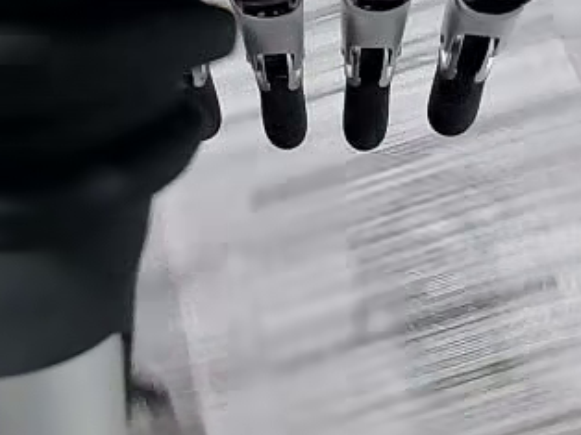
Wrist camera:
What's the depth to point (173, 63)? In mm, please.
approx. 70 mm
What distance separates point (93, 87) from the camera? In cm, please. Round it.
approx. 6 cm
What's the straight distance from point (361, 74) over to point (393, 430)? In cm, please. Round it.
approx. 49 cm
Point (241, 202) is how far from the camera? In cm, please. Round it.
approx. 73 cm
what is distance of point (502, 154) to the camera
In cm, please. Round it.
approx. 70 cm
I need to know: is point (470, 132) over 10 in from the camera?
yep
